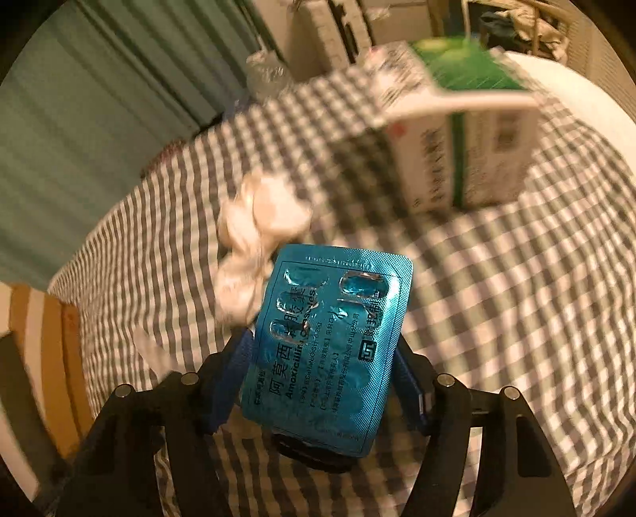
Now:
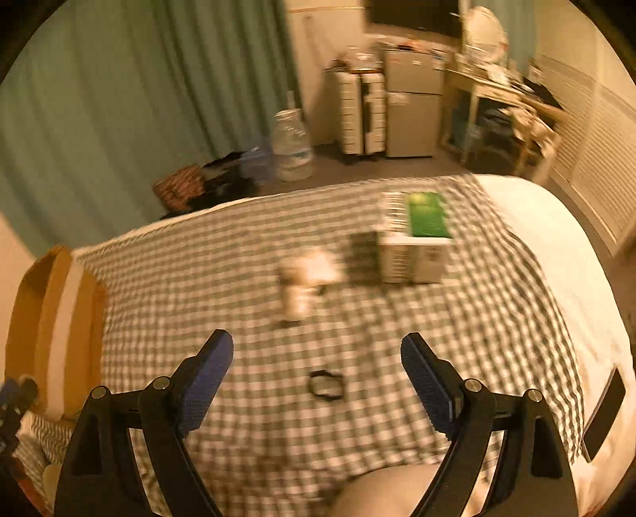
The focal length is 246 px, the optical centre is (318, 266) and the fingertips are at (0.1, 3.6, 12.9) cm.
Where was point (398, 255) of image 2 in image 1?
[431, 144]
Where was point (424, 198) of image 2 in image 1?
[444, 44]
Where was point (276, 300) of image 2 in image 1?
[217, 287]
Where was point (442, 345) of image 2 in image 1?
[540, 330]
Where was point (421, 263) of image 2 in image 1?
[480, 158]
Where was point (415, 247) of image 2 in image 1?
[462, 124]
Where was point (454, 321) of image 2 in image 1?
[551, 277]
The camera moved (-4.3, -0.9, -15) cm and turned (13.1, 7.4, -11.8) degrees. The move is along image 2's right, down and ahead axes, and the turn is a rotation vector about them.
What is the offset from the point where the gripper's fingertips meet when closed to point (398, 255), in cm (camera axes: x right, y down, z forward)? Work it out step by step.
In image 1: (431, 144)
Lens distortion: too large to triangulate
Estimated depth ≈ 25.6 cm
Right of the camera ≈ 8.7 cm
Down from the camera ≈ -1.3 cm
Offset = (right, down, depth) - fingertips = (8.7, -1.3, 25.6) - (0.1, 3.6, 12.9) = (8.6, -4.9, 12.7) cm
Between the fingers? no
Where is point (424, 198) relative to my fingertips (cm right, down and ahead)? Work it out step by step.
In image 1: (444, 44)
Lens distortion: too large to triangulate
Estimated depth ≈ 26.9 cm
Right of the camera ≈ 12.9 cm
Down from the camera ≈ -8.2 cm
Offset = (right, down, depth) - fingertips = (12.9, -8.2, 26.9) - (0.1, 3.6, 12.9) = (12.8, -11.8, 14.0) cm
Between the fingers? no
